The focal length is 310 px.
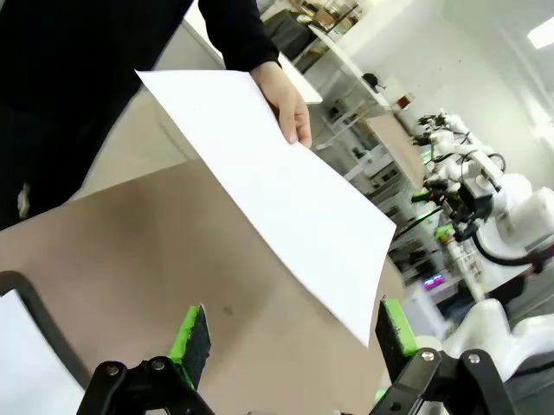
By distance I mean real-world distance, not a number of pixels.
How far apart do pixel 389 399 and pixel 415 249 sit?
2.594 metres

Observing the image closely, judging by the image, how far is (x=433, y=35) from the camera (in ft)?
11.221

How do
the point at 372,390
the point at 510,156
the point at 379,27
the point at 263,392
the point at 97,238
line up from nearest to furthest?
the point at 97,238, the point at 263,392, the point at 372,390, the point at 379,27, the point at 510,156

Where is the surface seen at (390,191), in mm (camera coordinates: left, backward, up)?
(-808, -2177, 214)

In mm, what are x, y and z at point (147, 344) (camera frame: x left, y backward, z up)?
(157, -327, -147)

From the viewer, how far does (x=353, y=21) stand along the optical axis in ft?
10.242

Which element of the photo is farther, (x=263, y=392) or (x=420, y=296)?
(x=420, y=296)

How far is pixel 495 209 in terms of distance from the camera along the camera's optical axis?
0.554 meters

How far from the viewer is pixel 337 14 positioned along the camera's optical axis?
10.228 feet

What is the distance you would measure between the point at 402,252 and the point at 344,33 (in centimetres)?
258.7

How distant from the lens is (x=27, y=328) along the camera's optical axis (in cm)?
22.9

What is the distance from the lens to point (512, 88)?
3.064 meters

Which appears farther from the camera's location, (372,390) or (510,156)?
(510,156)

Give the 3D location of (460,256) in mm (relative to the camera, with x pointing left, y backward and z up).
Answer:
(-1367, -2095, -270)

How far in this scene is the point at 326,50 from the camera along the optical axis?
11.562ft

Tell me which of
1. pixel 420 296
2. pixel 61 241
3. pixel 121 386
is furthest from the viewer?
pixel 420 296

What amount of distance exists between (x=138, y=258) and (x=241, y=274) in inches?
6.79

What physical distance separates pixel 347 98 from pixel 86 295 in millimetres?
4053

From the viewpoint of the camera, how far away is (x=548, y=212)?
471 millimetres

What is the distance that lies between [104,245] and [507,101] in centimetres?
478.0

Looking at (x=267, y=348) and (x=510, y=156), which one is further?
(x=510, y=156)

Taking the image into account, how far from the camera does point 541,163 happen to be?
3347mm

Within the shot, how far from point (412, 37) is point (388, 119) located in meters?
2.097
